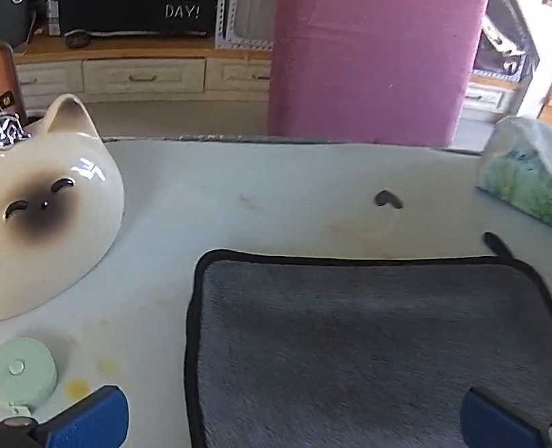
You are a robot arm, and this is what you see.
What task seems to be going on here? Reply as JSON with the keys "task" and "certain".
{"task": "unclear; the gripper is over a tabletop with a dark mat and a few objects around it", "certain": false}

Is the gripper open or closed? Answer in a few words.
It is open.

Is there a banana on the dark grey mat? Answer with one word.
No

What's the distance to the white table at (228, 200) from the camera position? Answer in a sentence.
The white table at (228, 200) sits 432 mm from the camera.

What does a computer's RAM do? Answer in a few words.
Temporarily stores data in use

